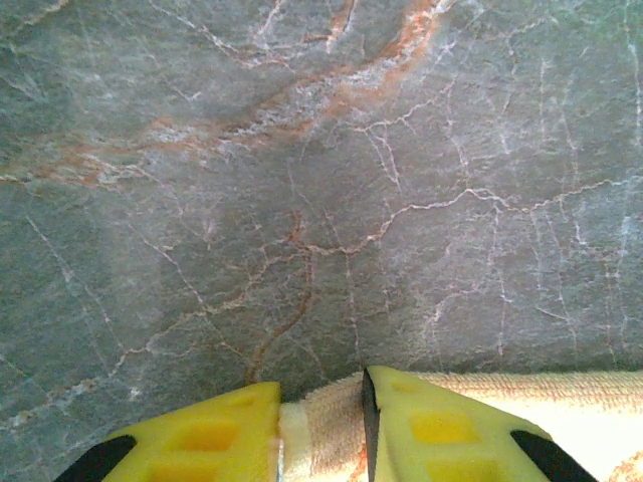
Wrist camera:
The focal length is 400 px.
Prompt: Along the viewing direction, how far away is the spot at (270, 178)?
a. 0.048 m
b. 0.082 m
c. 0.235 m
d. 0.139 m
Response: b. 0.082 m

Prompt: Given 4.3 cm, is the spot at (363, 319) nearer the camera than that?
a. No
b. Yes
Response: a. No

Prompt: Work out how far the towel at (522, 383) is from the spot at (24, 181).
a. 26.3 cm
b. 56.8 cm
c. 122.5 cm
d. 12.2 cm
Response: d. 12.2 cm

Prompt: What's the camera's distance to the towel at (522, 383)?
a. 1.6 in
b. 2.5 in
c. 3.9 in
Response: c. 3.9 in

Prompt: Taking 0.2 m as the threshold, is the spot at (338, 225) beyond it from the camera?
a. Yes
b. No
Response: b. No

